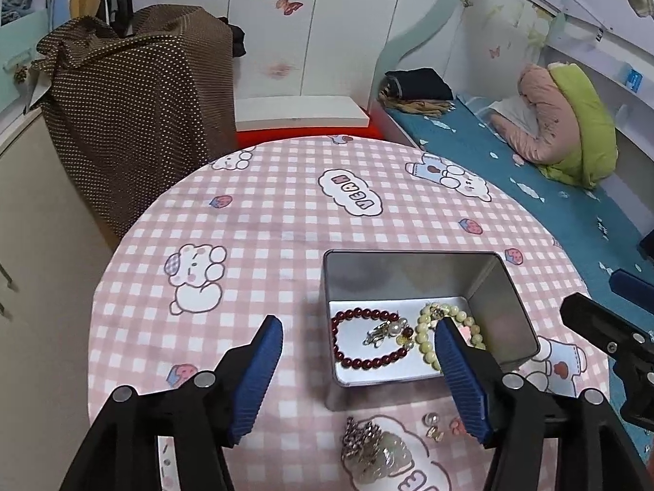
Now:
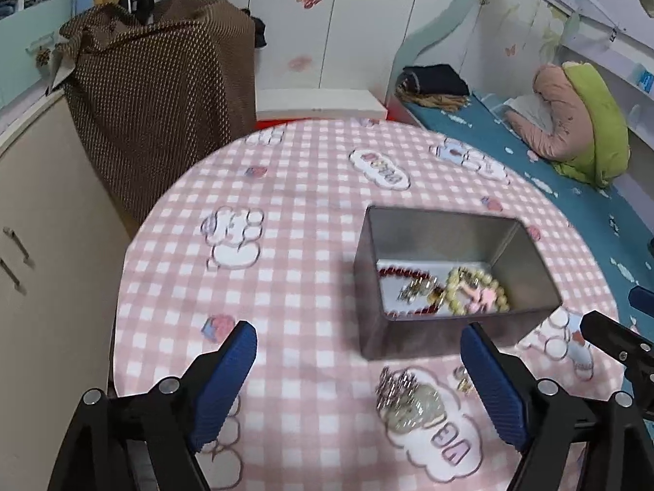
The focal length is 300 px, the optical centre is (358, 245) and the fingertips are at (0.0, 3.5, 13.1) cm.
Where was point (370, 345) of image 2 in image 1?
[332, 395]
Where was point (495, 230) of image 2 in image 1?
[471, 264]
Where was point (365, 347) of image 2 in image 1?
[328, 397]
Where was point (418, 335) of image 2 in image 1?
[382, 385]
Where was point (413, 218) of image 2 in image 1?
[376, 260]
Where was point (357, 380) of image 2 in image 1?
[321, 431]
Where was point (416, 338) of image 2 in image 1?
[381, 388]
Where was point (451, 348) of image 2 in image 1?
[420, 395]
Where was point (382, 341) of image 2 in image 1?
[345, 392]
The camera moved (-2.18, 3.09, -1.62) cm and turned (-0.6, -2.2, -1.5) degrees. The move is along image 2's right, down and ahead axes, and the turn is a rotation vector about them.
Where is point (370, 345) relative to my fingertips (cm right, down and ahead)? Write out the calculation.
In image 1: (332, 395)
Lens distortion: too large to triangulate
Depth by eye: about 19.3 cm
Right of the camera: about 0.8 cm
Down from the camera: about 6.7 cm
From the fingertips = (right, down, depth) - fingertips = (0.8, 6.7, 19.3) - (0.0, 3.5, 13.1) = (0.8, 3.2, 6.2) cm
Is that point where the fingertips would close? no
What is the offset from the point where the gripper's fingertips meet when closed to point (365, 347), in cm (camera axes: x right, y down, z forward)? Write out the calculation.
In image 1: (328, 397)
Lens distortion: too large to triangulate
Depth by eye: about 20.2 cm
Right of the camera: about 0.5 cm
Down from the camera: about 7.2 cm
From the fingertips = (right, down, depth) - fingertips = (0.5, 7.2, 20.2) - (0.0, 3.5, 13.1) = (0.5, 3.7, 7.1) cm
Is that point where the fingertips would close? no
